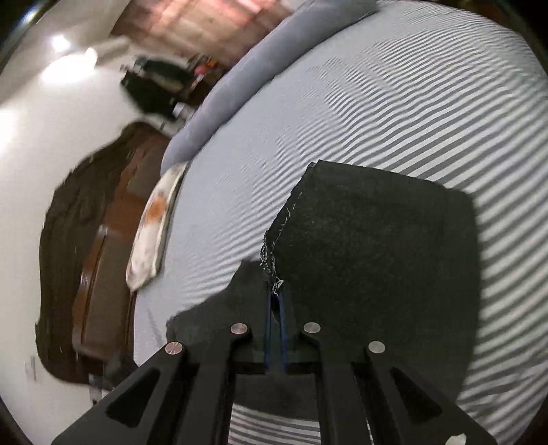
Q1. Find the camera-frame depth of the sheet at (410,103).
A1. approx. 22.8 centimeters

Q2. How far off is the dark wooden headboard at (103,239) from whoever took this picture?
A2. approx. 96.6 centimeters

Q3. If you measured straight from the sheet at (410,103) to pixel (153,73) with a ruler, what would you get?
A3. approx. 240.7 centimeters

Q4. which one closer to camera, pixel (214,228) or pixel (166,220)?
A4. pixel (214,228)

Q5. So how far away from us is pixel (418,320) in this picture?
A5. approx. 14.6 centimeters

